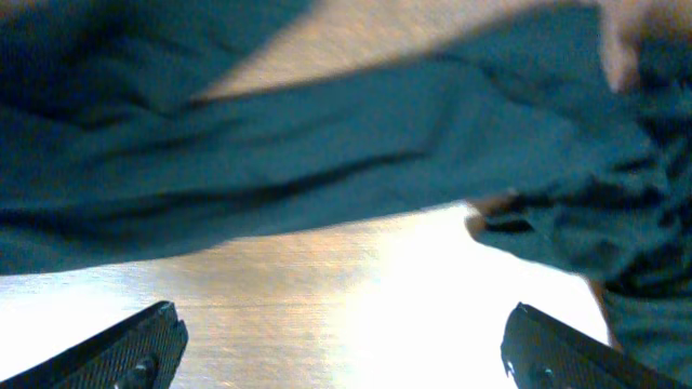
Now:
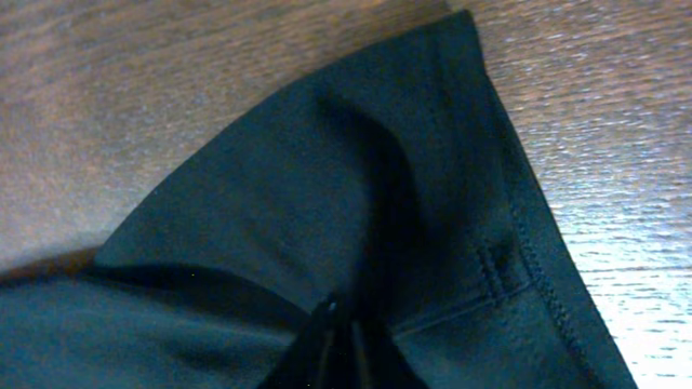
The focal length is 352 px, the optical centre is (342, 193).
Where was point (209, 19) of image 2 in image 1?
out of view
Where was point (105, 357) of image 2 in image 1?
[391, 126]
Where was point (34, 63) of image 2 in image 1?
out of view
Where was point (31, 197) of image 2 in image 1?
[372, 41]
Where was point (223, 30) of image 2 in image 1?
out of view
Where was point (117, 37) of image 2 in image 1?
out of view
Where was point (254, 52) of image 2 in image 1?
out of view
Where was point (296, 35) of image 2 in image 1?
out of view
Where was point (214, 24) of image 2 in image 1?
out of view
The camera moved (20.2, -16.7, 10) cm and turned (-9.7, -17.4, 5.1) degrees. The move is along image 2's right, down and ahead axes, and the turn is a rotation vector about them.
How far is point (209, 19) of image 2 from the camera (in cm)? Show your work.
Same point in image 1: out of view, so can't triangulate
Estimated depth ~ 9.5 cm
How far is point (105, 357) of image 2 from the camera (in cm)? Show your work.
Same point in image 1: (391, 126)
Lens distortion: small
Without the rotation = (391, 126) rotated by (9.7, 17.4, -5.1) degrees = (504, 41)
Disparity in x = 504 - 105 = 399 px
Pixels from centre = 504 - 342 = 162 px
Depth = (focal length * move right - pixels from centre * move ahead) / disparity = (352 * 20.2 - 162 * 10) / 399 = (7110.4 - 1620) / 399 = 5490.4 / 399 = 13.8 cm
